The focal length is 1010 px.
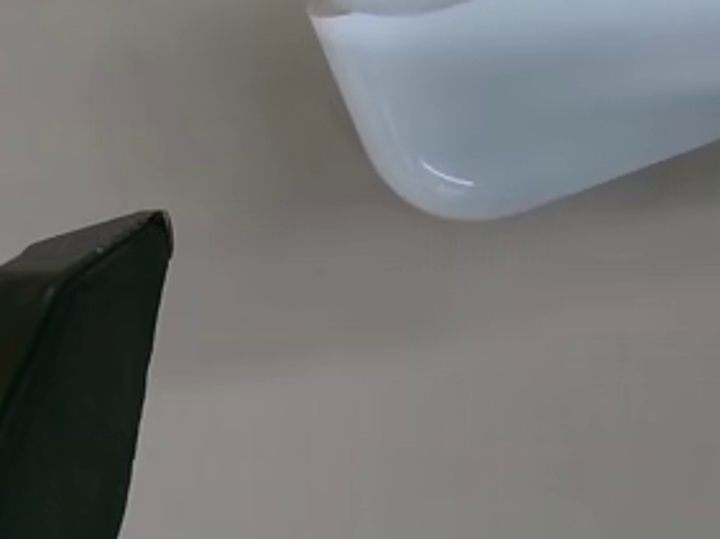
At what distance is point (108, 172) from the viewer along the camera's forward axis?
0.367 ft

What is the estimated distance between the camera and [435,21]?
9.7 centimetres

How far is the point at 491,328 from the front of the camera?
0.124 meters

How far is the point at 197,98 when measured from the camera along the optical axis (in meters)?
0.109

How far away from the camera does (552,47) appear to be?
0.101 m

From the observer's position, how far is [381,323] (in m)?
0.121

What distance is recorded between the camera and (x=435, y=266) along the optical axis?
0.392 feet

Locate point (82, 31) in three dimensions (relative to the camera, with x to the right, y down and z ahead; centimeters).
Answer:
(-2.9, -2.5, 10.4)

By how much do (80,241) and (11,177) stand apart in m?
0.025

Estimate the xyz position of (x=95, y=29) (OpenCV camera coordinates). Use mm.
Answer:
(-28, -25, 104)

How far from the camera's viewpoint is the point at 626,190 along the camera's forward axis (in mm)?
118

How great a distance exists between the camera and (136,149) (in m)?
0.111

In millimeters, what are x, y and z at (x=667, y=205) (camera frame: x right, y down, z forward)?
(37, -8, 119)

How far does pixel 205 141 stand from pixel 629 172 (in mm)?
47
